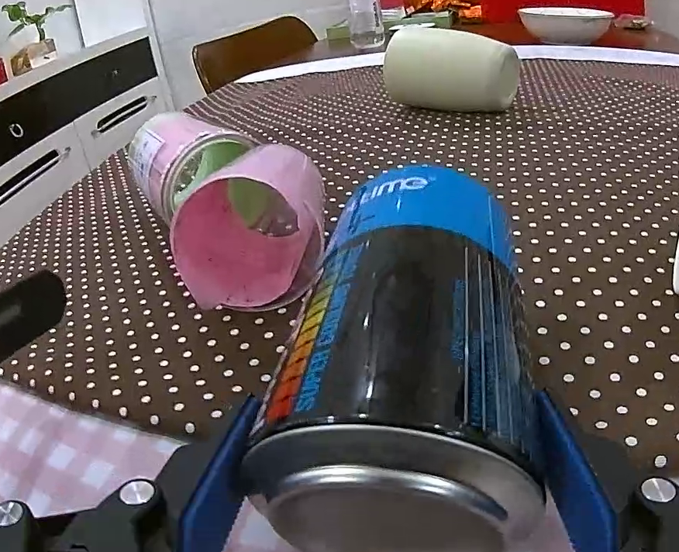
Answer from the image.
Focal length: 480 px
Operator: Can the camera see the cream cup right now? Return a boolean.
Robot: true
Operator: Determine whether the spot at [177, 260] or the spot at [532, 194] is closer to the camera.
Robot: spot at [177, 260]
